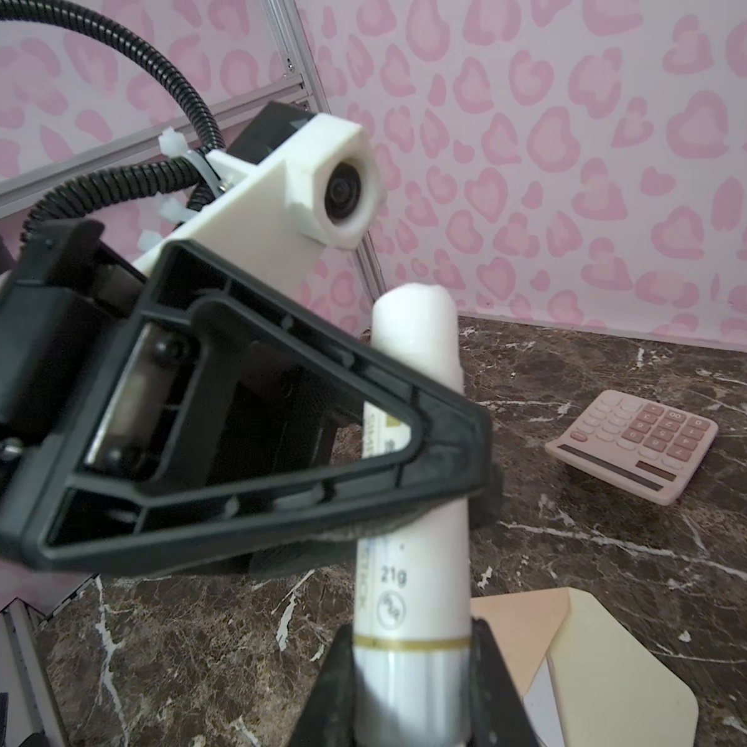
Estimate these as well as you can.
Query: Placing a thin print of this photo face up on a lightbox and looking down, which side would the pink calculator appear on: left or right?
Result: Right
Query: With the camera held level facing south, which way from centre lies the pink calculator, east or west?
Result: West
